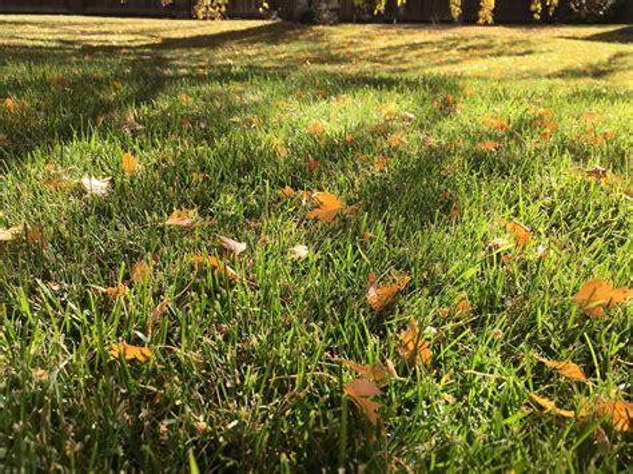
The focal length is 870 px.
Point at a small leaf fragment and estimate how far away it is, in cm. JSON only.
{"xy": [564, 367], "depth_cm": 91.0}
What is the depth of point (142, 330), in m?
0.957
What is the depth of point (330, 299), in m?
1.032
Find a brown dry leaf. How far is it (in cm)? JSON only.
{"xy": [373, 371], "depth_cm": 86.7}
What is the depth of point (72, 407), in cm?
83.0
